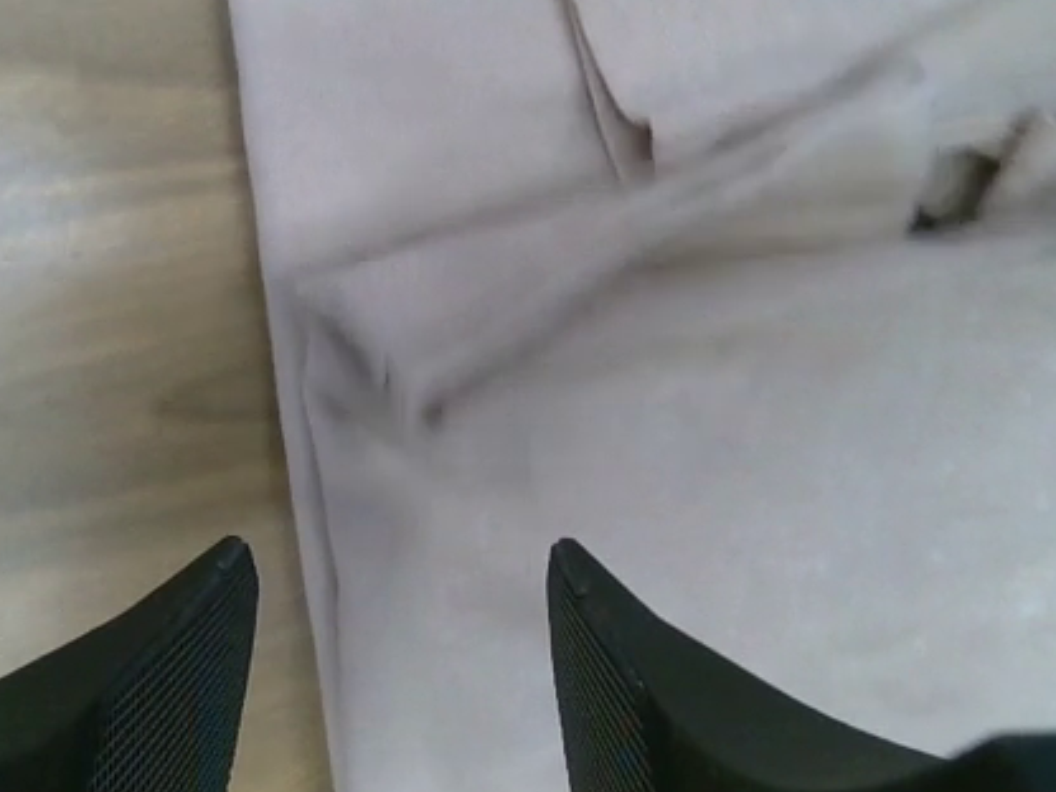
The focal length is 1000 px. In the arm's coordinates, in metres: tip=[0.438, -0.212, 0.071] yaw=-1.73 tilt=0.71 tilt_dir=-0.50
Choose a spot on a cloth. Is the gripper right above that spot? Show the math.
Cloth: at (925, 473)
Going straight down, the gripper lands at: (337, 478)
Offset right in the picture ≈ 0.139 m
Offset up in the picture ≈ -0.009 m
Picture right, in the arm's axes = (cos(yaw), sin(yaw)) = (cos(-1.73), sin(-1.73)) = (-0.159, -0.987)
Picture up, in the arm's axes = (-sin(yaw), cos(yaw)) = (0.987, -0.159)
Move = offset right × picture right + offset up × picture up = 0.139 × (-0.159, -0.987) + (-0.009) × (0.987, -0.159) = (-0.031, -0.136) m
New position = tip + move = (0.438, -0.212) + (-0.031, -0.136) = (0.407, -0.348) m
Length of the move = √((-0.031)² + (-0.136)²) = 0.139 m
Lined up (within 0.02 m)? 0.139 ≥ 0.02, so no
